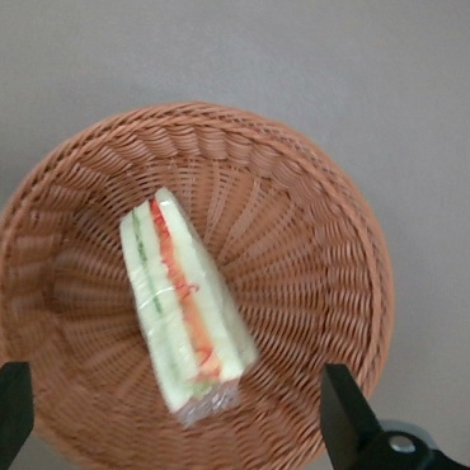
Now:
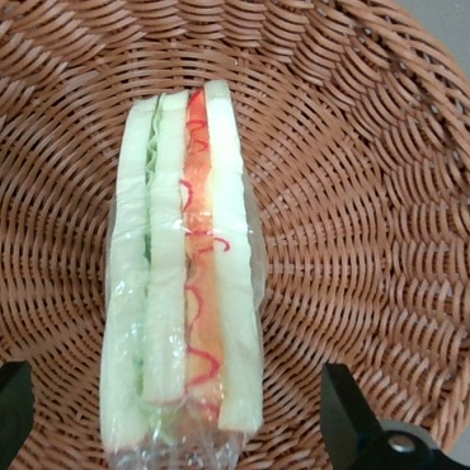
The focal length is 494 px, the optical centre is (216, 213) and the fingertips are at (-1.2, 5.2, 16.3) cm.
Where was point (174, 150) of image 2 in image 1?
[153, 243]
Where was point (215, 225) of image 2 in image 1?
[187, 279]
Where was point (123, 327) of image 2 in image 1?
[159, 351]
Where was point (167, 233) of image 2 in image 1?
[164, 294]
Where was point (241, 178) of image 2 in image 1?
[193, 247]
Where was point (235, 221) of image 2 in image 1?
[197, 272]
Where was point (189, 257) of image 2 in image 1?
[179, 302]
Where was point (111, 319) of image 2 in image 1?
[152, 349]
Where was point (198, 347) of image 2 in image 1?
[199, 347]
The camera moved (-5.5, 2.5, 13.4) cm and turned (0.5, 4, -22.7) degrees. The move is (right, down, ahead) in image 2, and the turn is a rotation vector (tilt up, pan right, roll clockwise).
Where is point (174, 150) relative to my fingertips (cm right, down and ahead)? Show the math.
In image 1: (153, 243)
Lens distortion: small
Without the rotation = (153, 243) rotated by (-0.5, -4, 22.7) degrees = (111, 214)
Disparity in y = 214 - 150 = 64 px
Pixels from centre = 214 - 213 = 1 px
Depth = (focal length · move down - pixels from centre · move ahead) / disparity = (494 · 2.5 - 1 · 13.4) / 64 = (1235 - 13.4) / 64 = 1221.6 / 64 = 19.1 cm
Right of the camera = (x - centre x) · depth / focal length = (174 - 216) · 19.1 / 494 = -1.6 cm
Down from the camera = (y - centre y) · depth / focal length = (150 - 213) · 19.1 / 494 = -2.4 cm
From the fingertips = (right, down, depth) - fingertips = (-1.6, -2.4, 19.1) - (-1.2, 5.2, 16.3) = (-0.4, -7.6, 2.8) cm
Between the fingers? no
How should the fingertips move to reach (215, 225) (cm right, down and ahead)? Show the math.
In image 1: (187, 279)
Lens distortion: small
Without the rotation = (187, 279) rotated by (-0.5, -4, 22.7) degrees = (129, 261)
Disparity in x = 129 - 215 = -86 px
Pixels from centre = 129 - 216 = -87 px
Depth = (focal length · move right - pixels from centre · move ahead) / disparity = (494 · (-5.5) - (-87) · 13.4) / (-86) = (-2717 - (-1165.8)) / (-86) = -1551.2 / (-86) = 18.0 cm
Right of the camera = (x - centre x) · depth / focal length = (215 - 216) · 18.0 / 494 = 0.0 cm
Down from the camera = (y - centre y) · depth / focal length = (225 - 213) · 18.0 / 494 = 0.4 cm
From the fingertips = (right, down, depth) - fingertips = (0.0, 0.4, 18.0) - (-1.2, 5.2, 16.3) = (1.2, -4.8, 1.7) cm
Between the fingers? no
